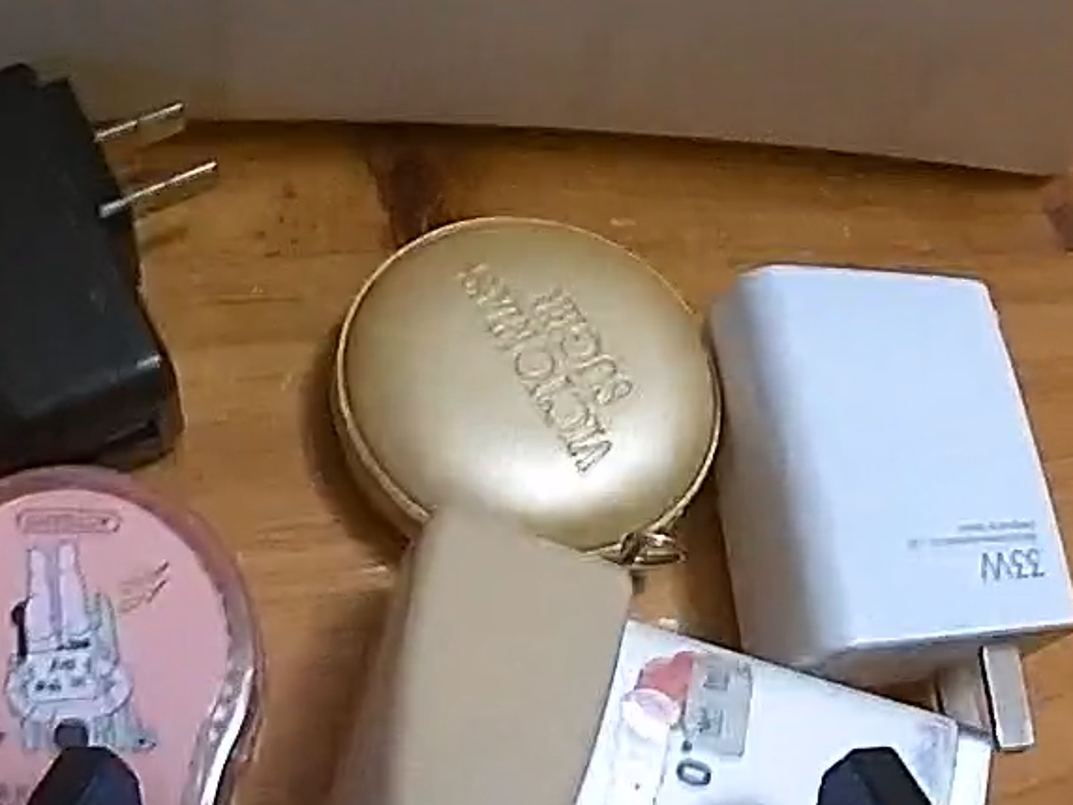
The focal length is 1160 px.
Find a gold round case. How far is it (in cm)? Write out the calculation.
Pixel: (535, 383)
Edge pixels: (333, 363), (720, 407)
Span in pixels = √((720 - 333)² + (407 - 363)²) = 389 px
Real span ≈ 5.2 cm
Distance = focal length · real span / span in pixels = 1160 · 5.2 / 389 = 15.5 cm
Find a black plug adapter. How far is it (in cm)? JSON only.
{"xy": [10, 263], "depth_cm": 13.4}
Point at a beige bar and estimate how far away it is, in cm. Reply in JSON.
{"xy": [451, 787], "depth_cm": 10.1}
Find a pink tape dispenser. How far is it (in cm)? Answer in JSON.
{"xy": [72, 657], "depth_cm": 12.3}
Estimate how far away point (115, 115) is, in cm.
16.6
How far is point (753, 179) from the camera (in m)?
0.193
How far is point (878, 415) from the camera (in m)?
0.146
